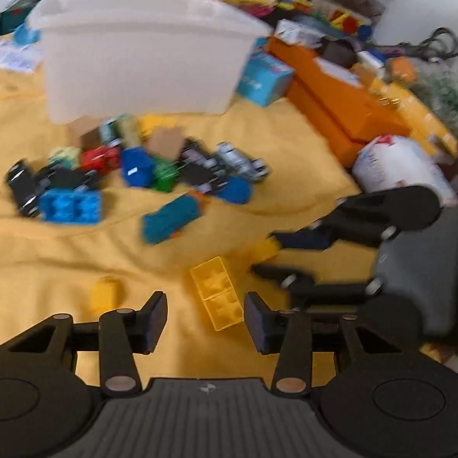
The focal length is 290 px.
length (the long yellow brick): 50 millimeters
